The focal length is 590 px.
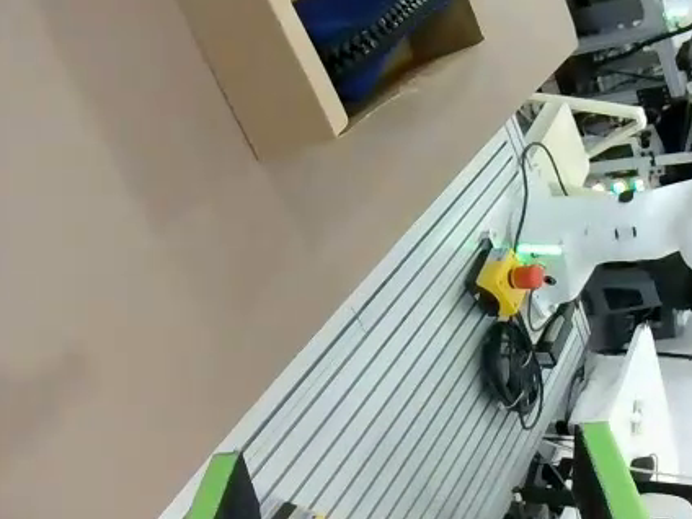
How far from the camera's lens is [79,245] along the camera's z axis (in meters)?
0.340

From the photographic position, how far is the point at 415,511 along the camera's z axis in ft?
2.506

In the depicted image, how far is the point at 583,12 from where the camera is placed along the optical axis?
7.482 feet

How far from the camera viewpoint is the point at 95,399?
13.42 inches

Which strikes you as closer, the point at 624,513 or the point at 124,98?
the point at 624,513

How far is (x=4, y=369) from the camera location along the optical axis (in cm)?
30.0

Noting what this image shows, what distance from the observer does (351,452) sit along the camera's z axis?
68.8 centimetres

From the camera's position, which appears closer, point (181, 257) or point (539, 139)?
point (181, 257)

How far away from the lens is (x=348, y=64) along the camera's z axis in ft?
1.282

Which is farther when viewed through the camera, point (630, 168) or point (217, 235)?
point (630, 168)

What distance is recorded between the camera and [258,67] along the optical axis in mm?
386

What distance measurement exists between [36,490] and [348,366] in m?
0.432

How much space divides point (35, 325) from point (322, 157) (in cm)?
26.8

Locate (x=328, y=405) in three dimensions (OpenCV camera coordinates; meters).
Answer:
(-0.021, 0.167, 0.667)

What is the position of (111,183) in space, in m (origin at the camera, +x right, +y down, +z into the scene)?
(-0.150, -0.049, 0.357)

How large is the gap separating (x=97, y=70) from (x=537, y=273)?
26.03 inches

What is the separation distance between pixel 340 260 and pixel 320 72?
0.178m

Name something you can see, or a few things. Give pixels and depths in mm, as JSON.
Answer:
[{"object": "box", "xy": [252, 44], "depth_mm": 377}]
